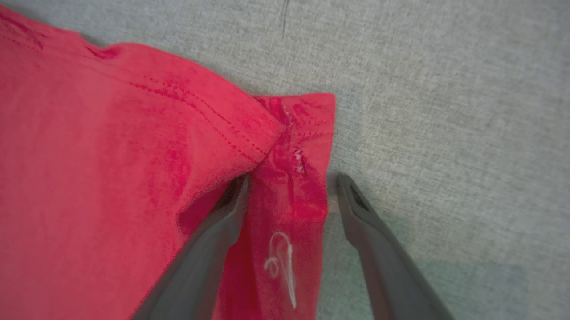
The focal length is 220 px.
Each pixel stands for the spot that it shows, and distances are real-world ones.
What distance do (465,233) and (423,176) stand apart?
1.22 inches

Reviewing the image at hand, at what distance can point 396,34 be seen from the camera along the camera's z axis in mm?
92

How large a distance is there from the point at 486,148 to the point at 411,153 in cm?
3.0

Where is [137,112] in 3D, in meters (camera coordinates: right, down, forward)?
(-0.077, -0.024, 0.112)

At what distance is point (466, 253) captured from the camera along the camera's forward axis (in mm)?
93

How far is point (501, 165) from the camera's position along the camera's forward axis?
0.088 metres

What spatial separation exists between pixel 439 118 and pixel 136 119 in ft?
0.471

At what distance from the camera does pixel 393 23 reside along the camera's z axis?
91 mm

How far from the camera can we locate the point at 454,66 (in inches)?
3.47

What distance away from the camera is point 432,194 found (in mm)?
95

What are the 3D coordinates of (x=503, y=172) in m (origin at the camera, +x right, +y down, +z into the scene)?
(0.091, 0.006, 0.088)

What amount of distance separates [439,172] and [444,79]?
39 millimetres

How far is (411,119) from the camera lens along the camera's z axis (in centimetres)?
9.3

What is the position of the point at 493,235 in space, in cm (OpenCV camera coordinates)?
(9.0, 3.3, 9.1)

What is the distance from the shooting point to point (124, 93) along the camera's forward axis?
0.114 m

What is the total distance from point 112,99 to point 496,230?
19.5 cm

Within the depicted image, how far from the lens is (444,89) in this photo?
90 mm

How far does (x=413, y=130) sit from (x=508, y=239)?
62mm
